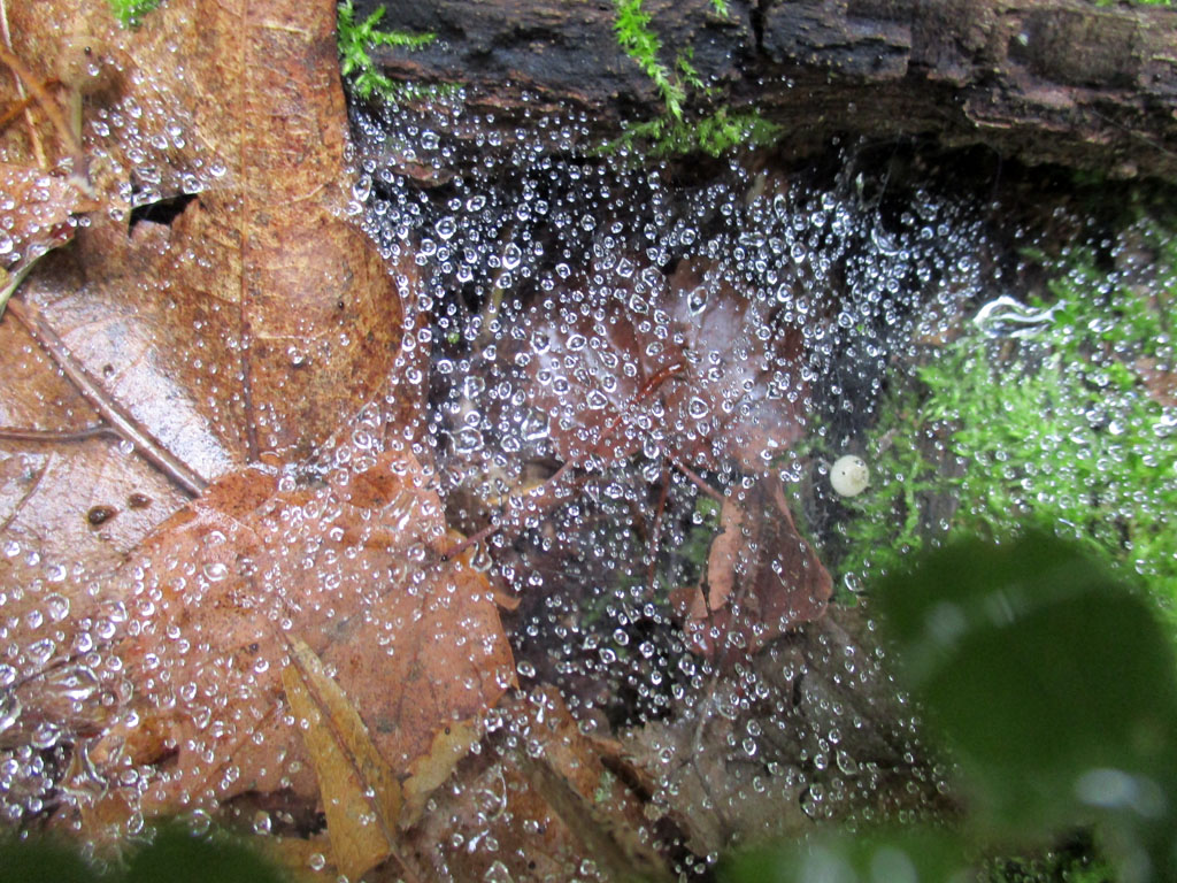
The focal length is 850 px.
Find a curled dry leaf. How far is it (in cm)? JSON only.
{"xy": [302, 591], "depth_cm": 11.2}
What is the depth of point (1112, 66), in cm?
11.4
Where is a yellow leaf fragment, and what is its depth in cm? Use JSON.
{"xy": [435, 768], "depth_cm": 11.2}
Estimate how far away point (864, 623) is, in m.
0.130
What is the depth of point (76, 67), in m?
0.107
